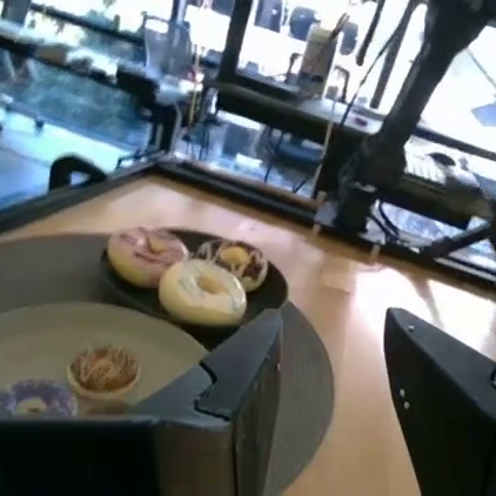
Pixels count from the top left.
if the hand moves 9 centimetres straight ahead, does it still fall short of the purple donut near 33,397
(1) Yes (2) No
(1) Yes
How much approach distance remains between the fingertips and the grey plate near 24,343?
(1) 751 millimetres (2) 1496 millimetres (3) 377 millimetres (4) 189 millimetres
(4) 189 millimetres
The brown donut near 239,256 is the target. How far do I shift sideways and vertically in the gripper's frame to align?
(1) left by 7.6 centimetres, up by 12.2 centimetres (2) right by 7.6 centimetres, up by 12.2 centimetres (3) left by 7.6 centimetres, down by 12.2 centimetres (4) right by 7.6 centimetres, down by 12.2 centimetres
(3) left by 7.6 centimetres, down by 12.2 centimetres
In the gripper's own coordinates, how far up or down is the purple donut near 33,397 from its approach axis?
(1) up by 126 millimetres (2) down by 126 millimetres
(2) down by 126 millimetres
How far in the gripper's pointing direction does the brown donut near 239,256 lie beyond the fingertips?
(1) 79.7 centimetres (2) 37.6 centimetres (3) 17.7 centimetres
(2) 37.6 centimetres
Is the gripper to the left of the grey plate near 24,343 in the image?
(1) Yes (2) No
(2) No
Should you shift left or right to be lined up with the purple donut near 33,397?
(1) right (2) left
(2) left
